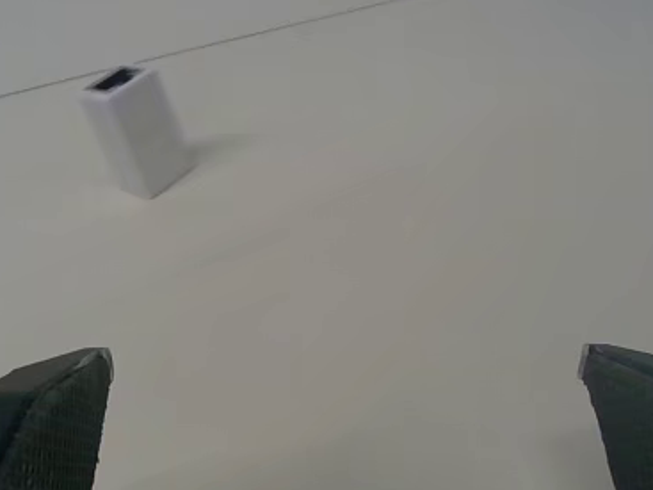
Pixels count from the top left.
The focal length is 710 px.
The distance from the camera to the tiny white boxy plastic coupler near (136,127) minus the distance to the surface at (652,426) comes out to 14.8 centimeters.
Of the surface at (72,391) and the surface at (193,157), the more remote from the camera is the surface at (193,157).
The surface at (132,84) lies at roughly 22.5 centimeters from the camera.
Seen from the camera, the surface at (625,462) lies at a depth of 9.0 centimeters.
